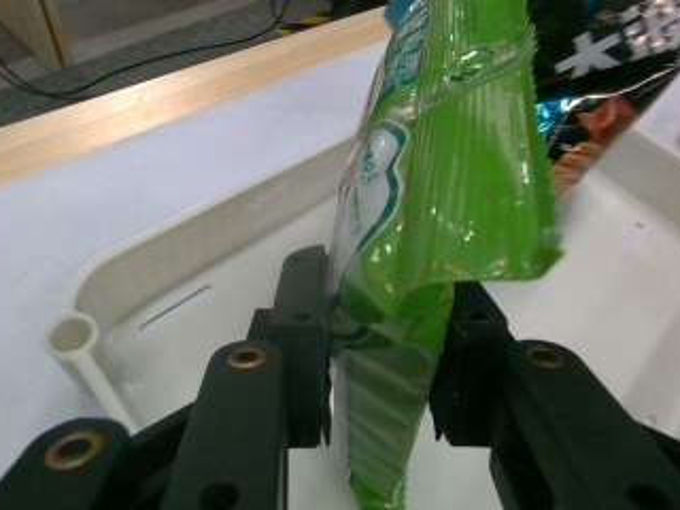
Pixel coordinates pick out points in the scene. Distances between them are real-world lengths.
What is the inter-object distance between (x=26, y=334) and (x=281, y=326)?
155 mm

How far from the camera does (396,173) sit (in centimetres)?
7.6

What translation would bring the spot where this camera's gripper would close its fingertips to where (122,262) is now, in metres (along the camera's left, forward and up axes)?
(0.088, 0.055, 0.004)

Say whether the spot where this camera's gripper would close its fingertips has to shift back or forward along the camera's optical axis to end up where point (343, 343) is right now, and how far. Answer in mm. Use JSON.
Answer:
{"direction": "back", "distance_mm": 28}

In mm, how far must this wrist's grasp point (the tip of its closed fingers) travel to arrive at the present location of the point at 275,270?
111

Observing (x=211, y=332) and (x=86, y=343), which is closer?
(x=86, y=343)

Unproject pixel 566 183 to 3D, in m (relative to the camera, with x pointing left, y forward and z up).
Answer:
(-0.100, 0.206, 0.032)

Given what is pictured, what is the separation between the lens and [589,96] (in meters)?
0.18

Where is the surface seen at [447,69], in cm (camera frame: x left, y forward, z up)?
(-1.8, 7.8, 3.1)

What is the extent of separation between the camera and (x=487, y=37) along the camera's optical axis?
0.253 feet

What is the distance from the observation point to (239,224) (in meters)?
0.21

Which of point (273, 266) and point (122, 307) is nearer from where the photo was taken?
point (122, 307)

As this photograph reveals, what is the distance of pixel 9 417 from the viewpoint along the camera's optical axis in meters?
0.16

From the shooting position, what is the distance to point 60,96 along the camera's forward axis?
1163 mm

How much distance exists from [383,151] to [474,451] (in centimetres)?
15.4

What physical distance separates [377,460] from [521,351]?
51mm

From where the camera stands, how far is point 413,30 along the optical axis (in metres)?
0.09

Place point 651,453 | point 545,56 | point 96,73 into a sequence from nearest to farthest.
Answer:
point 651,453, point 545,56, point 96,73

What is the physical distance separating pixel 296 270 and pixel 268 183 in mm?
120

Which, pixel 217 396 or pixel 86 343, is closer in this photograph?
pixel 217 396

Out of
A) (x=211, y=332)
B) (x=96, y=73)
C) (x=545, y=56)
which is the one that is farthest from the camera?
(x=96, y=73)

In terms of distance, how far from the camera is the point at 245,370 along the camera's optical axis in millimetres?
68

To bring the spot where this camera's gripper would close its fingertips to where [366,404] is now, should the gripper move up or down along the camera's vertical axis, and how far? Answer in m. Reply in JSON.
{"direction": "down", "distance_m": 0.024}

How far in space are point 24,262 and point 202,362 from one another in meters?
0.09

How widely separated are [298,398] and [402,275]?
2.8 centimetres

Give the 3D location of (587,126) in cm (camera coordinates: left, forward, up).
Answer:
(-9.8, 18.5, 5.1)

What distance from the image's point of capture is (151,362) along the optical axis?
0.592 feet
